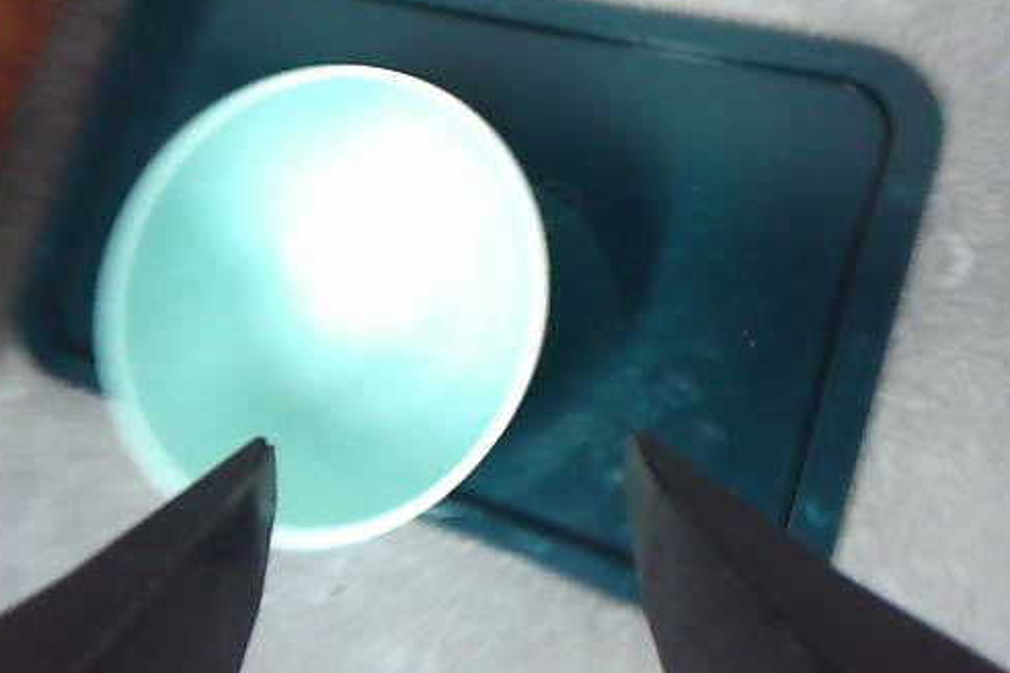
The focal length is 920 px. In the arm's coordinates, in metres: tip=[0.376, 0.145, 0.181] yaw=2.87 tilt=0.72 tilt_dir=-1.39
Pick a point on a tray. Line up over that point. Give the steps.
Tray: at (731, 175)
Going straight down, the gripper lands at: (633, 482)
Error right in the image ~ 0.032 m
Error up in the image ~ 0.084 m
Image right, in the arm's axes = (cos(yaw), sin(yaw)) = (cos(2.87), sin(2.87)) = (-0.963, 0.268)
Image up, in the arm's axes = (-sin(yaw), cos(yaw)) = (-0.268, -0.963)
Move = error right * image right + error up * image up = 0.032 * (-0.963, 0.268) + 0.084 * (-0.268, -0.963) = (-0.053, -0.072) m
Target = tip + move = (0.376, 0.145) + (-0.053, -0.072) = (0.323, 0.073) m
Distance to move = sqrt((-0.053)**2 + (-0.072)**2) = 0.089 m
Lined up already (within 0.02 m)? 0.089 >= 0.02, so no
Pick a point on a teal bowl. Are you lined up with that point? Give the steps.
Teal bowl: at (321, 288)
Going straight down, the gripper lands at: (633, 482)
Error right in the image ~ -0.094 m
Error up in the image ~ 0.058 m
Image right, in the arm's axes = (cos(yaw), sin(yaw)) = (cos(2.87), sin(2.87)) = (-0.963, 0.268)
Image up, in the arm's axes = (-sin(yaw), cos(yaw)) = (-0.268, -0.963)
Move = error right * image right + error up * image up = -0.094 * (-0.963, 0.268) + 0.058 * (-0.268, -0.963) = (0.075, -0.081) m
Target = tip + move = (0.376, 0.145) + (0.075, -0.081) = (0.451, 0.064) m
Distance to move = sqrt(0.075**2 + (-0.081)**2) = 0.110 m
Lined up (within 0.02 m)? 0.110 >= 0.02, so no
